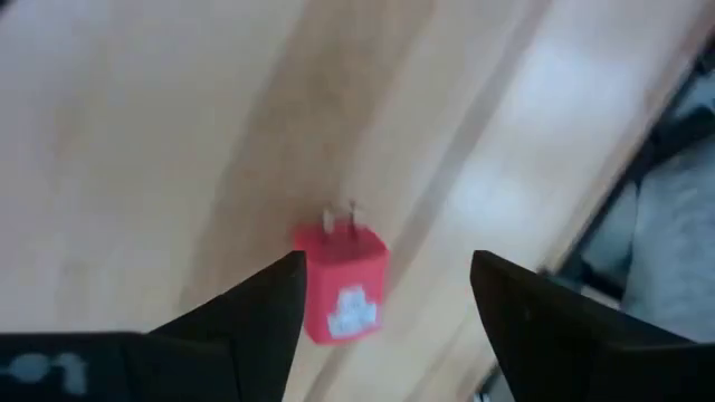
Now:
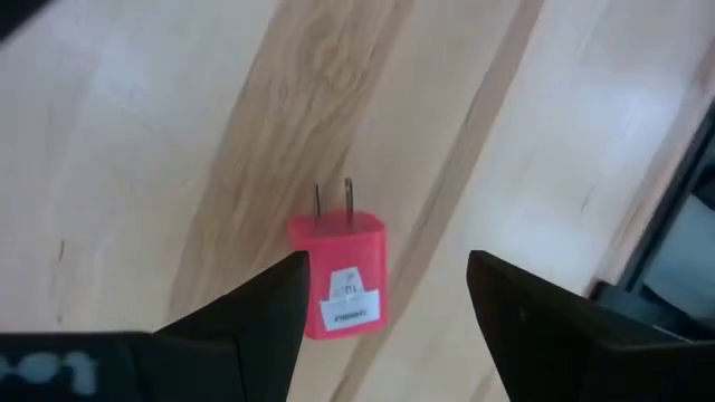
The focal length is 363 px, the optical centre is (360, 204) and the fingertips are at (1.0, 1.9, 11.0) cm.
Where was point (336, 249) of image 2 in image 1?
[343, 267]
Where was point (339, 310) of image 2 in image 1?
[343, 321]
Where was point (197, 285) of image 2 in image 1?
[206, 288]
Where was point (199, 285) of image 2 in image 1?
[208, 288]
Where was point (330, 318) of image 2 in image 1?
[335, 327]
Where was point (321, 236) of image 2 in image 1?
[329, 255]
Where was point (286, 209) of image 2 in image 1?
[291, 221]
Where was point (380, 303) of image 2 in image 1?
[376, 312]
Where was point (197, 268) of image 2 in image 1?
[205, 274]
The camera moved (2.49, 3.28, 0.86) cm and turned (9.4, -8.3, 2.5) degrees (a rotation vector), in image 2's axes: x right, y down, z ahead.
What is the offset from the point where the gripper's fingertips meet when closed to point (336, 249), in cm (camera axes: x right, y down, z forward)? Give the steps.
Same point in image 1: (343, 267)
Lens distortion: small
Corrected for the turn = (343, 267) rotated by (-9.4, 8.3, -2.5) degrees = (400, 331)
Parallax in y = 331 − 249 = 82 px
Pixels from centre = 331 − 204 = 127 px
Depth = (focal length × move down − pixels from centre × move ahead) / parallax = (363 × 3.28 − 127 × 0.86) / 82 = (1190.64 − 109.22) / 82 = 1081.42 / 82 = 13.2 cm
Right of the camera = (x − centre x) × depth / focal length = (336 − 360) × 13.2 / 363 = -0.9 cm
Down from the camera = (y − centre y) × depth / focal length = (249 − 204) × 13.2 / 363 = 1.6 cm
From the fingertips = (right, down, depth) − fingertips = (-0.9, 1.6, 13.2) − (1.0, 1.9, 11.0) = (-1.9, -0.3, 2.2) cm
Between the fingers? no
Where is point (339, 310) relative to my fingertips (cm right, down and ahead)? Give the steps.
Same point in image 1: (343, 321)
Lens distortion: small
Corrected for the turn = (343, 321) rotated by (-9.4, 8.3, -2.5) degrees = (403, 391)
Parallax in y = 391 − 310 = 81 px
Pixels from centre = 391 − 204 = 187 px
Depth = (focal length × move down − pixels from centre × move ahead) / parallax = (363 × 3.28 − 187 × 0.86) / 81 = (1190.64 − 160.82) / 81 = 1029.82 / 81 = 12.7 cm
Right of the camera = (x − centre x) × depth / focal length = (339 − 360) × 12.7 / 363 = -0.7 cm
Down from the camera = (y − centre y) × depth / focal length = (310 − 204) × 12.7 / 363 = 3.7 cm
From the fingertips = (right, down, depth) − fingertips = (-0.7, 3.7, 12.7) − (1.0, 1.9, 11.0) = (-1.7, 1.8, 1.7) cm
Between the fingers? no
